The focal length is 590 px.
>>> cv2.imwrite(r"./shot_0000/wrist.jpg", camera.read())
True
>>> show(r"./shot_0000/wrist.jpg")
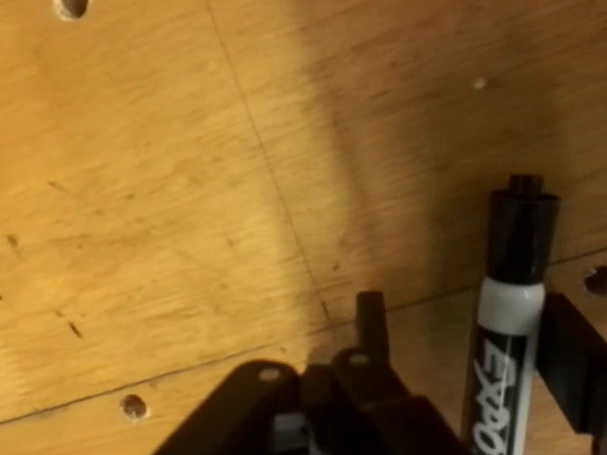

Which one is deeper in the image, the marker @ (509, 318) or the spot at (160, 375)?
the spot at (160, 375)
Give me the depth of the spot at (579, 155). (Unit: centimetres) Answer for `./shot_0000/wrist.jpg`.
15.4 cm
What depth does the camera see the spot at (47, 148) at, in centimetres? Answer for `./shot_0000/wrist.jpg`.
20.0 cm
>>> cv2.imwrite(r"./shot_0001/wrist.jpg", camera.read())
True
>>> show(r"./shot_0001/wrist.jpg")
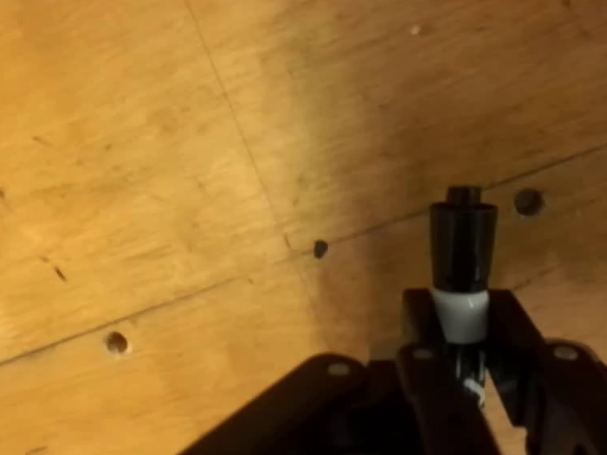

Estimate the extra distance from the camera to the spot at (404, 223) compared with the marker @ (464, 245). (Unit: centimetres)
4.4 cm
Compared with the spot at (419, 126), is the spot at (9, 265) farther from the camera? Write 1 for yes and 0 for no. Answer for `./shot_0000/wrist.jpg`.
1
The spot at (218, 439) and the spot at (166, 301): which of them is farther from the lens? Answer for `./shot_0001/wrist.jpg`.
the spot at (166, 301)
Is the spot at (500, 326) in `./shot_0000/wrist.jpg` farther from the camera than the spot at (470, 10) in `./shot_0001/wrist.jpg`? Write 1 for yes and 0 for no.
0
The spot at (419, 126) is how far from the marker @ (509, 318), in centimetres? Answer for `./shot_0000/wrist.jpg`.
5.8 cm
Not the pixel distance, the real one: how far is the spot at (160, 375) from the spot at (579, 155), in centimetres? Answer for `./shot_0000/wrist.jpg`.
15.1 cm
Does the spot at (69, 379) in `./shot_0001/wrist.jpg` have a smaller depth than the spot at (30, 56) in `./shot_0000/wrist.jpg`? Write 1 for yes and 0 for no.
0
